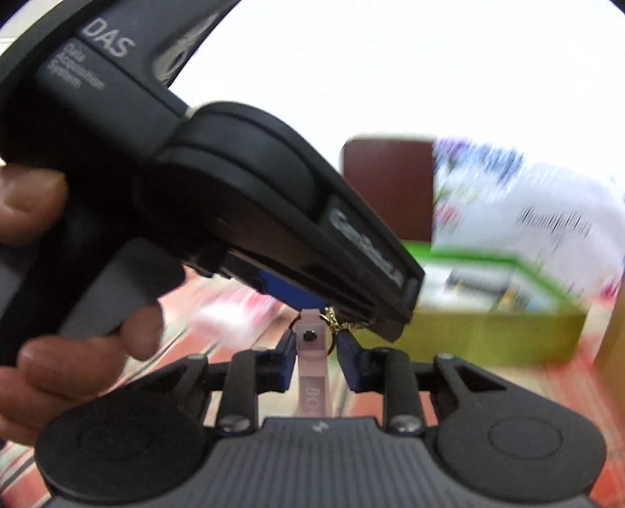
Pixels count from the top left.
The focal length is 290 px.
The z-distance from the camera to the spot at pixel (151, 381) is 7.0 cm.
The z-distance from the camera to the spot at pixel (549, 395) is 19.0 cm.
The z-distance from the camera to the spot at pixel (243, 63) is 51.7 cm.
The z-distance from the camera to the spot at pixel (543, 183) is 38.1 cm.
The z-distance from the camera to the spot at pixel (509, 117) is 39.0 cm.
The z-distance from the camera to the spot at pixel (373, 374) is 9.4 cm.
